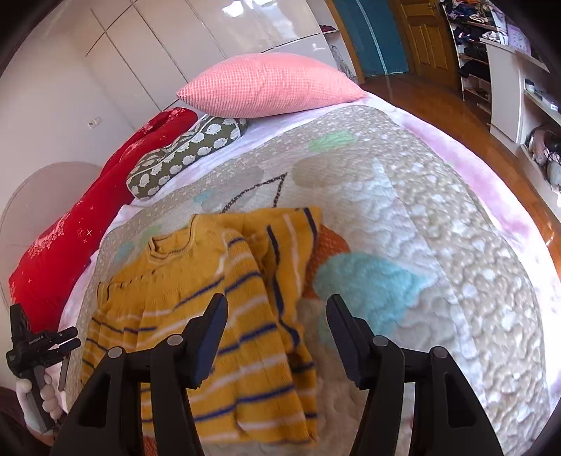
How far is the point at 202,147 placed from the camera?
0.539 m

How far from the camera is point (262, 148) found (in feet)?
1.392

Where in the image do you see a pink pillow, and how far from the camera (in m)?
(270, 88), 0.368 m

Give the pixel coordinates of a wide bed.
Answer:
(456, 168)

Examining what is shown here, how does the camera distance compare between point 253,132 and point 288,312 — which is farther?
point 253,132

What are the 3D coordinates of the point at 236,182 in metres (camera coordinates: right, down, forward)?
(-0.071, -0.104, 0.366)

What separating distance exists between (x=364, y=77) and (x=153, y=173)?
290.0 centimetres

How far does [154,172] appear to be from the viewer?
54.5 cm

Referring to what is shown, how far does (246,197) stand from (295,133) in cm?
19.2

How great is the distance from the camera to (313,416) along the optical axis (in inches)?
4.66

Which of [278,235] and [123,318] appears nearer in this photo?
[278,235]

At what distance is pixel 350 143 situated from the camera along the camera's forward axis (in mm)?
295

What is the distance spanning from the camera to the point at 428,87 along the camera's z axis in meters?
1.412

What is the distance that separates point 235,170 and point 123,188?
568 mm

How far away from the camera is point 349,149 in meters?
0.284

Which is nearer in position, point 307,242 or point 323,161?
point 307,242

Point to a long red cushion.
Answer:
[70, 253]

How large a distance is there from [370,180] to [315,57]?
195.0cm

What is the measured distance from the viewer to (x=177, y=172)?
56.9 centimetres

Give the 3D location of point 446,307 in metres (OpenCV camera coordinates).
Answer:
(0.131, 0.051, 0.122)
